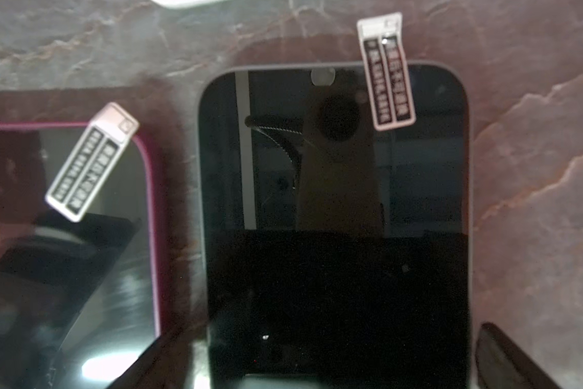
> Does nudging the grey-rimmed phone at [335, 225] on its right side, as the camera sees it, move it farther or closer, relative to the pink-cased phone at [22, 255]?
1: closer 2: farther
1
> Suppose two grippers wait at opposite side edges of the image. Which one, right or left, has the shorter reach to the pink-cased phone at [22, 255]?
1: right 2: left
2
